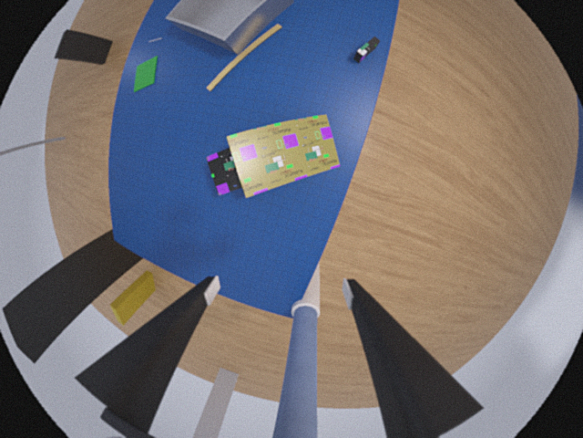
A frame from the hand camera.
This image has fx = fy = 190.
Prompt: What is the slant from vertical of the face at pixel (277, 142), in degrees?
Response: 61

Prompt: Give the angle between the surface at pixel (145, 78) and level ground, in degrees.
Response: 0

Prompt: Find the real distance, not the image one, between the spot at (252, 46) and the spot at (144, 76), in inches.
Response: 14.3

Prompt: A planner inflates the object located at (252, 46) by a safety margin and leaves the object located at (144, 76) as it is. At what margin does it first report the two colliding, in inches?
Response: 8.3

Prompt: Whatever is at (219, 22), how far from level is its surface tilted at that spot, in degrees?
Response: 0

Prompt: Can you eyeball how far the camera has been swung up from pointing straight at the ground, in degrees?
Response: 22

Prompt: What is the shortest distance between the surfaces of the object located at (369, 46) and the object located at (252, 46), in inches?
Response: 7.4

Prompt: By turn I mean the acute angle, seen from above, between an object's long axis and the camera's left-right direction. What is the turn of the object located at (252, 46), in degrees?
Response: 42

